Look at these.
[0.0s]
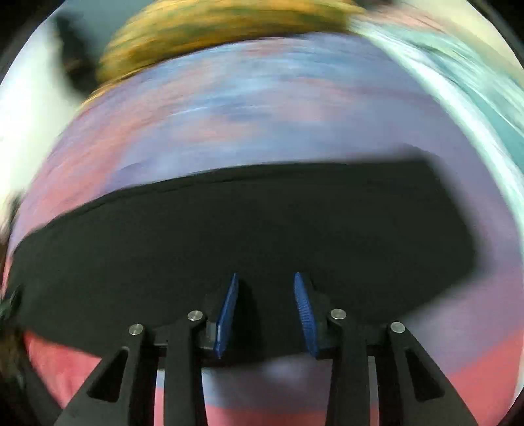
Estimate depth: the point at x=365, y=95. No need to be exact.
Approximately 21 cm
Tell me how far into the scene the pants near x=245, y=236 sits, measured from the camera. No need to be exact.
Approximately 14 cm
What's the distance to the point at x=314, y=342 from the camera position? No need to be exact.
Approximately 7 cm
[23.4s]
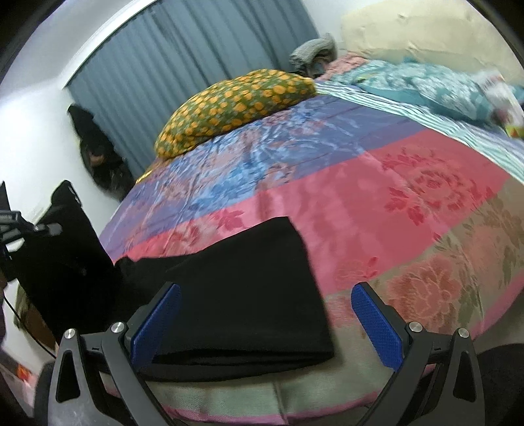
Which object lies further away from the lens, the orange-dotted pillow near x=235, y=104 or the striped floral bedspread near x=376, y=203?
The orange-dotted pillow
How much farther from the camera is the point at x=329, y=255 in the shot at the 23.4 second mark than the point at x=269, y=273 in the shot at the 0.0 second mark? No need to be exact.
9 cm
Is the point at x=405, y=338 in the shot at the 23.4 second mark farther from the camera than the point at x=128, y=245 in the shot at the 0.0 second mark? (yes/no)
No
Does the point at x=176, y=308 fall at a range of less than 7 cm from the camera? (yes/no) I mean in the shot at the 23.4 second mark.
No
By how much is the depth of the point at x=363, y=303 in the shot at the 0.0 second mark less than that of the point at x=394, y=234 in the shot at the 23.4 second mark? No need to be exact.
8 cm
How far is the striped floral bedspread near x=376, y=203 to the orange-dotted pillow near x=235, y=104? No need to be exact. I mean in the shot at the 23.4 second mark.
Approximately 87 cm
